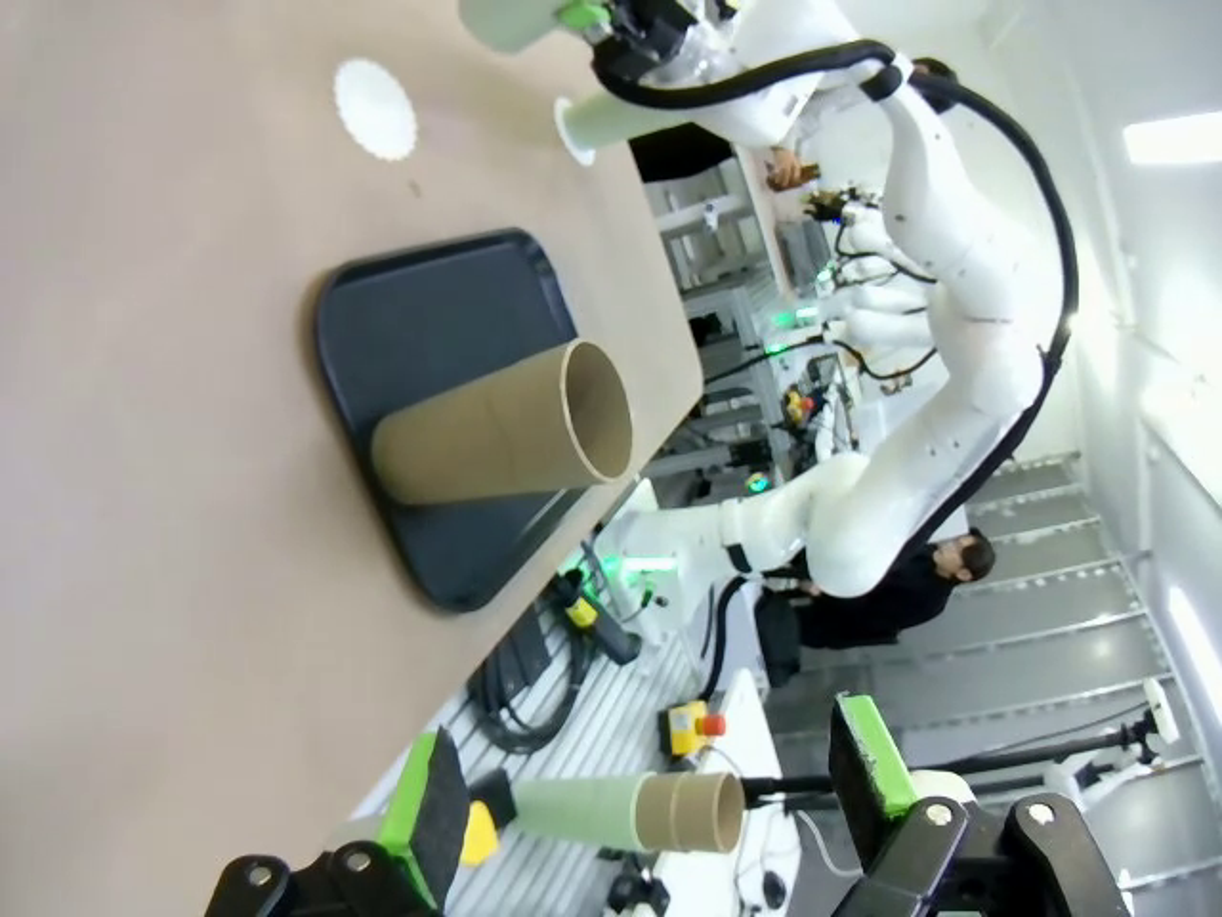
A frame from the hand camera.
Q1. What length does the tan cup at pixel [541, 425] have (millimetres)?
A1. 164 mm

